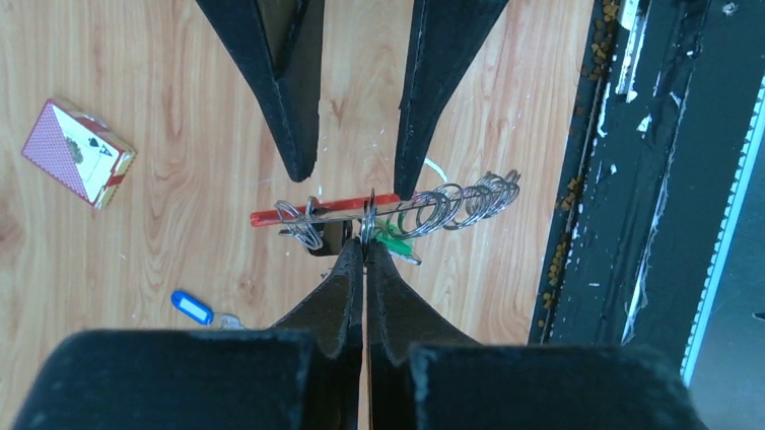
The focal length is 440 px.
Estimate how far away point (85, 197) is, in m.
0.418
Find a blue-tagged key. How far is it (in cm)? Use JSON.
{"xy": [193, 308], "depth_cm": 43.6}
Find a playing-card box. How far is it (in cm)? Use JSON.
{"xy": [73, 147], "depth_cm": 41.2}
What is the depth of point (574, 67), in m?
0.369
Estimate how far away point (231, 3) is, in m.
0.092
